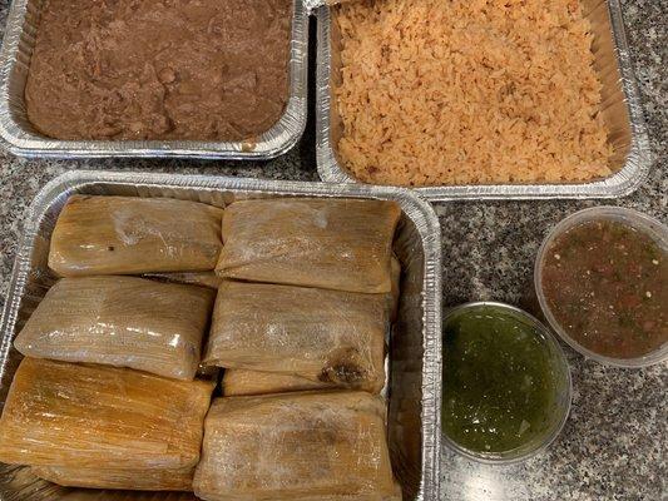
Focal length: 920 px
Edge to edge, the green salsa located at (x=496, y=380) spans 4.3in.
The distance separating the green salsa located at (x=496, y=380) and the plastic container located at (x=558, y=393) is roughly 1.8in.
Side to side, the width of the plastic container located at (x=558, y=393) is about 4.4in.
